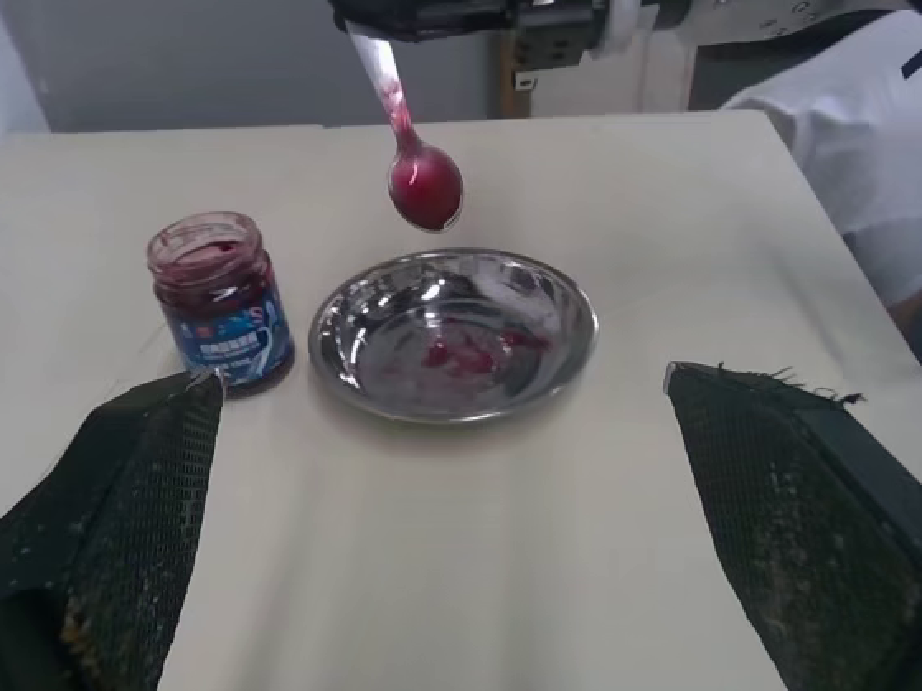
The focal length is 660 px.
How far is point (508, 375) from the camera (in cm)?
31.1
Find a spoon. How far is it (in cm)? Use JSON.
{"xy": [436, 206], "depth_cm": 31.1}
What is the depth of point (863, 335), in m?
0.32
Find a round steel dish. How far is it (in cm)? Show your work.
Pixel: (444, 335)
Opposite edges: (310, 336), (596, 336)
Size in the image = 596 - 310 = 286 px
True size: about 13.8 cm
Distance = focal length * true size / size in the image = 660 * 13.8 / 286 = 31.8 cm
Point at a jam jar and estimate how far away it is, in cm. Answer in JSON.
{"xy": [208, 259], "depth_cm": 29.1}
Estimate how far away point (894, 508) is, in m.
0.06
